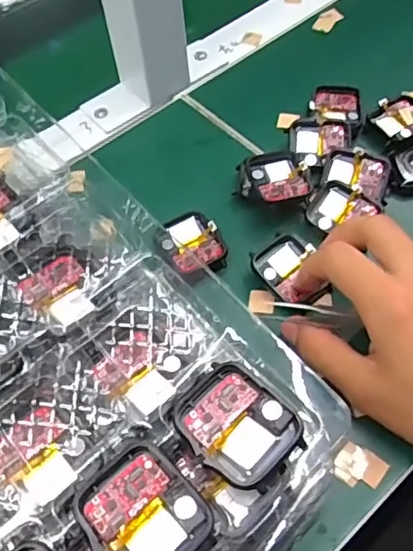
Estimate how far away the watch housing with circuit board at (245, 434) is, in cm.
21.8
